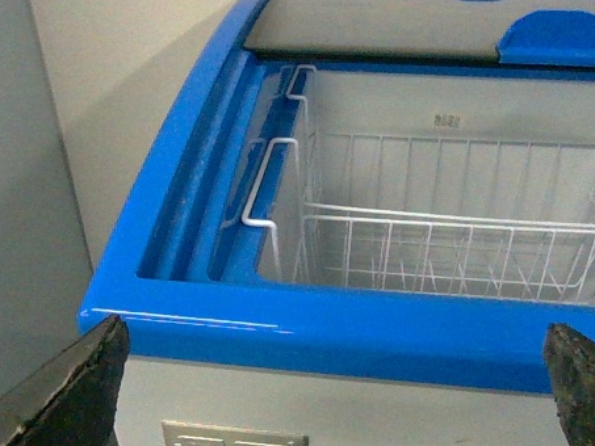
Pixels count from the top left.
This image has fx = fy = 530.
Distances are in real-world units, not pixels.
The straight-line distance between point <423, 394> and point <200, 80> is twenty-five centimetres.
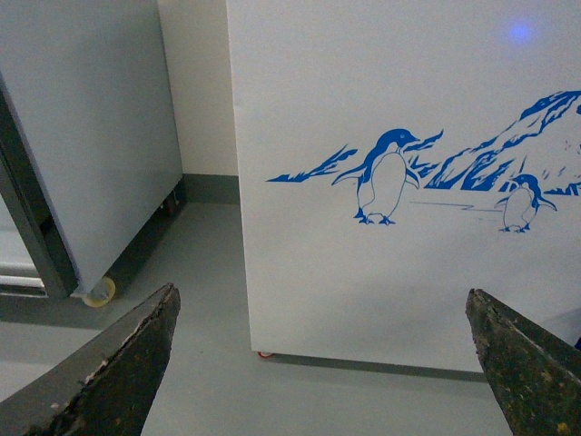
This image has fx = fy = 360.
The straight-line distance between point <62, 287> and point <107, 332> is sixty-seven centimetres.
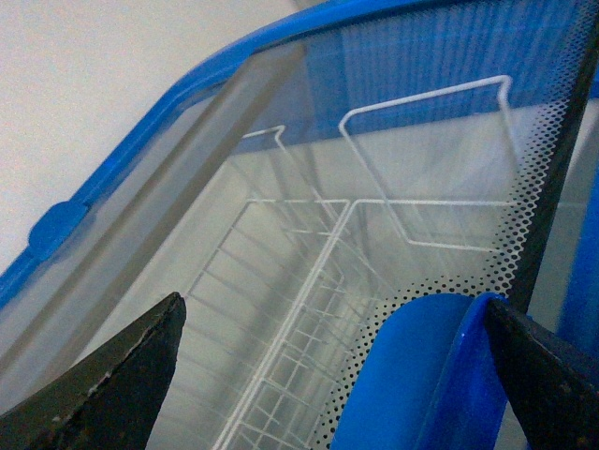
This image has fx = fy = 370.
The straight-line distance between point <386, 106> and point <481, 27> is nine centimetres.
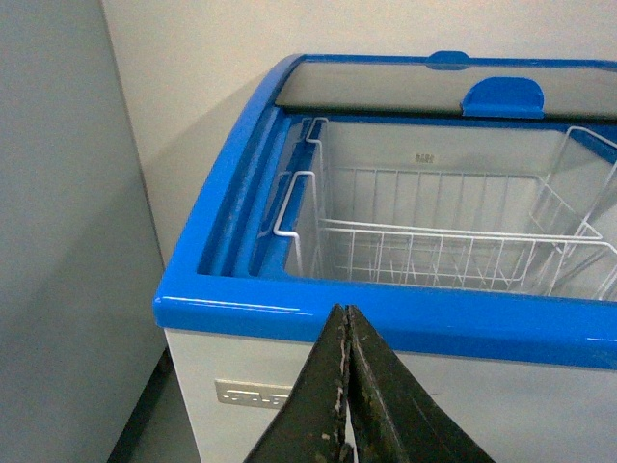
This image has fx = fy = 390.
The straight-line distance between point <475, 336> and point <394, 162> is fifty-four centimetres.
